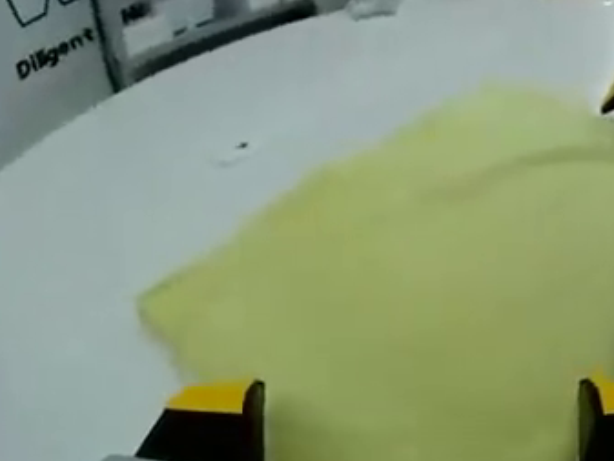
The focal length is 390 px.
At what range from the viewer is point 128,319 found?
21.4cm

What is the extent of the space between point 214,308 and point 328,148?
0.561 feet

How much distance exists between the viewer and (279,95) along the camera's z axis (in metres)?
0.454

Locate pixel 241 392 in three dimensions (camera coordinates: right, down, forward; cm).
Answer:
(-2.2, 4.7, 10.6)

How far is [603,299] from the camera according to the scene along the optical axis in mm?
133

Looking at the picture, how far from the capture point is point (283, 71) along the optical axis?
21.19 inches

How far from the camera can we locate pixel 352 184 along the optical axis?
0.829 ft

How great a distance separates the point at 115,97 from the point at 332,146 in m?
0.657

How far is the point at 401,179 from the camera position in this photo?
0.806 feet

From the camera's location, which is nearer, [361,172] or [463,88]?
[361,172]

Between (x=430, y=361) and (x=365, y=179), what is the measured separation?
0.141 m

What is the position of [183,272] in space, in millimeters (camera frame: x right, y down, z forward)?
(-79, 26, 233)

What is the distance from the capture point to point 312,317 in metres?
0.178

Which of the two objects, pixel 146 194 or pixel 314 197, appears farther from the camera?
pixel 146 194

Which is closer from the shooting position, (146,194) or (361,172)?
(361,172)

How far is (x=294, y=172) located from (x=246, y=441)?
230 millimetres

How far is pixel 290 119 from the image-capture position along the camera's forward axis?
38.4cm
